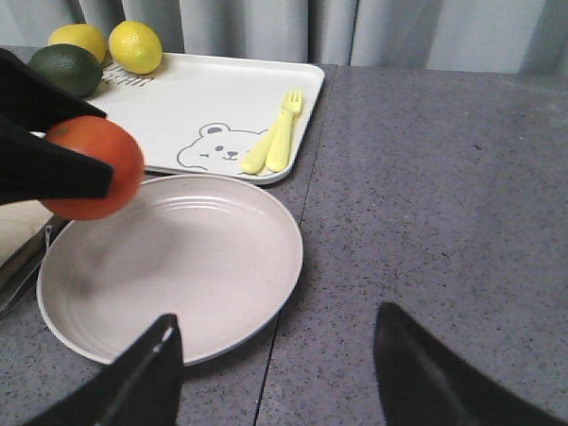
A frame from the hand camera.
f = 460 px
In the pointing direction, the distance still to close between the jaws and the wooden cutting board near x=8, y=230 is 26.8 cm.
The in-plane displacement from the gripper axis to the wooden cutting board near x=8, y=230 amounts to 22.4 cm left and 7.8 cm down.
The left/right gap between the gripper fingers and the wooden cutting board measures 22.4 cm left.
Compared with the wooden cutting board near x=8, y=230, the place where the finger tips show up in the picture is lower.
